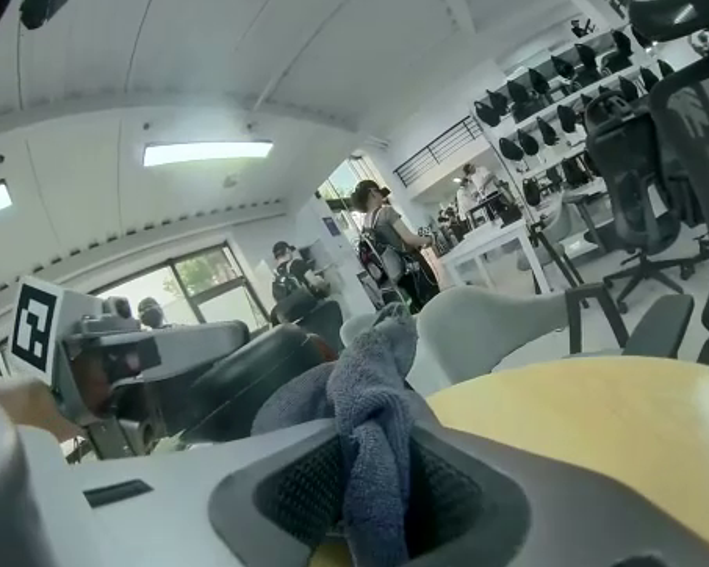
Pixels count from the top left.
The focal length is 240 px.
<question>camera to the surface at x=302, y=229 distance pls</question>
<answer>Roughly 4.34 meters.</answer>
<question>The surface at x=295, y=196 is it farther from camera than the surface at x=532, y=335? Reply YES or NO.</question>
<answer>YES.</answer>
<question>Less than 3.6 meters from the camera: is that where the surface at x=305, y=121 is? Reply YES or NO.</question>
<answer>YES.</answer>
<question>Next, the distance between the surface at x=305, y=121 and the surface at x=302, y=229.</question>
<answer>Roughly 2.23 meters.</answer>
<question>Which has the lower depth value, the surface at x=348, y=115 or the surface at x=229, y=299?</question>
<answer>The surface at x=348, y=115.</answer>
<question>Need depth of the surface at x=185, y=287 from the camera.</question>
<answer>Roughly 2.90 meters.</answer>
